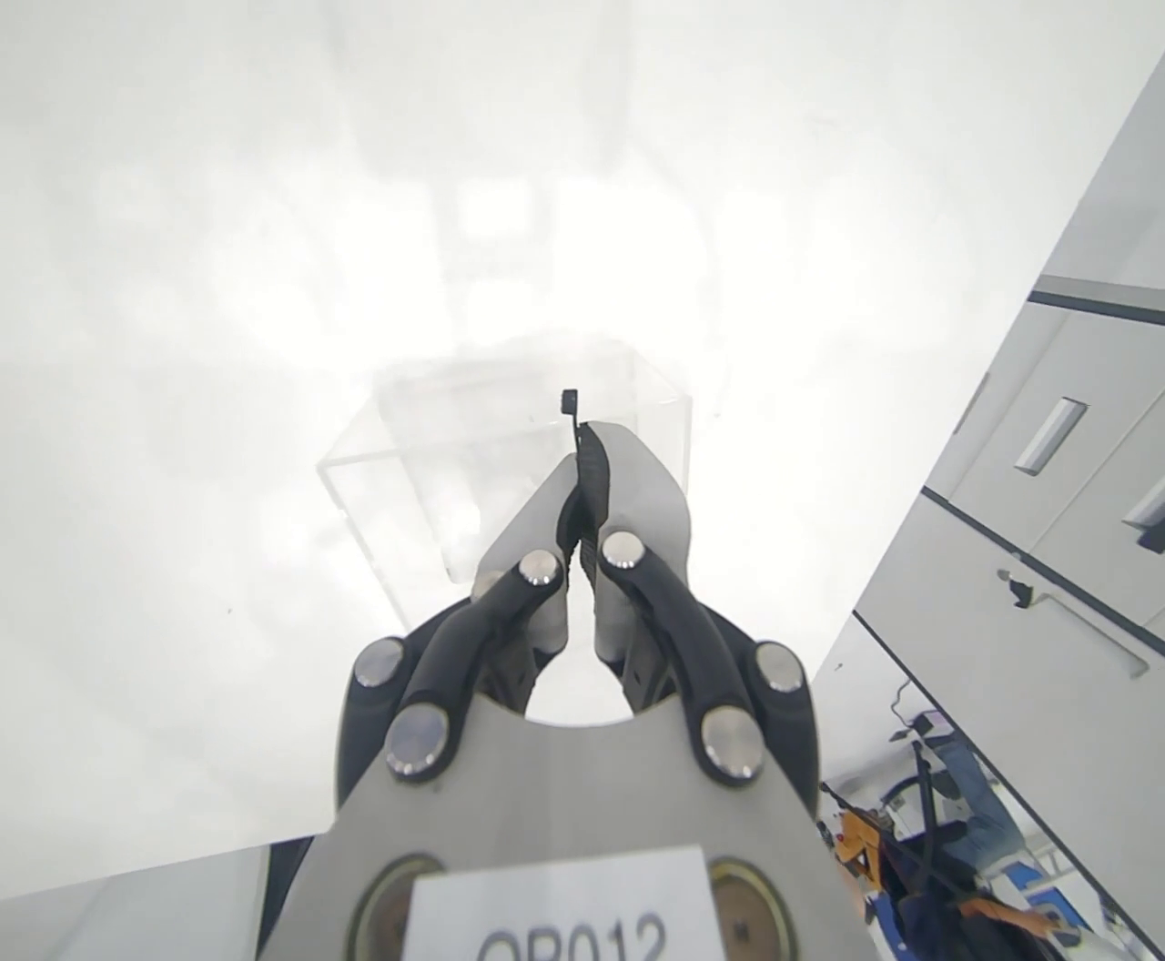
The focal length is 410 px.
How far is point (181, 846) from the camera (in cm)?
24.0
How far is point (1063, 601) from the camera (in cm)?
64.7
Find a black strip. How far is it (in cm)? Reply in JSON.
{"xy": [1041, 569], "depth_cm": 67.7}
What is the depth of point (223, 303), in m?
0.109
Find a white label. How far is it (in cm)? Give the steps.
Position in the image: (644, 905)
Opposite edges: (411, 903), (712, 903)
Span in pixels = 712 - 411 = 301 px
Actual span ≈ 3.2 cm
Depth = focal length * actual span / span in pixels = 410 * 3.2 / 301 = 4.4 cm
